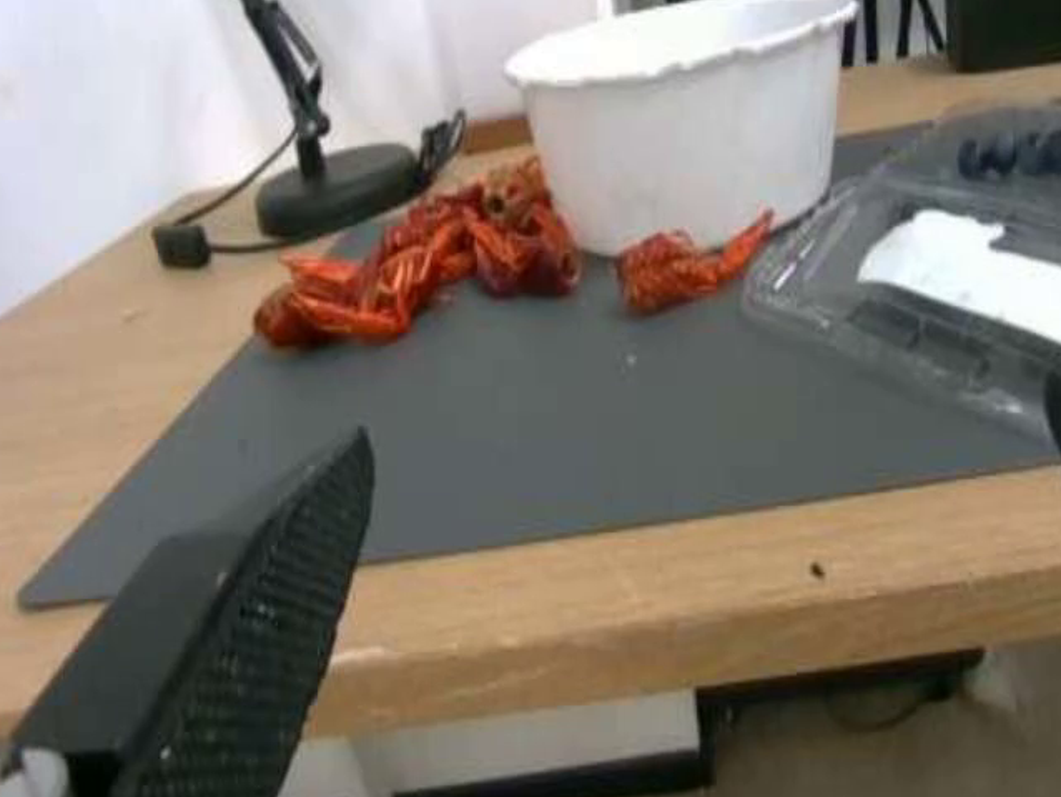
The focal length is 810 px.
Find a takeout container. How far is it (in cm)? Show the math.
Position in the image: (684, 115)
Opposite edges: (541, 158), (835, 94)
Span in the image = sqrt((835 - 541)^2 + (158 - 94)^2) = 301 px
Real span ≈ 18.0 cm
Depth = focal length * real span / span in the image = 810 * 18.0 / 301 = 48.4 cm
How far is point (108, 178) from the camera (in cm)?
88.1
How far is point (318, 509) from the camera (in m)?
0.10
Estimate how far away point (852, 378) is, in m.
0.34
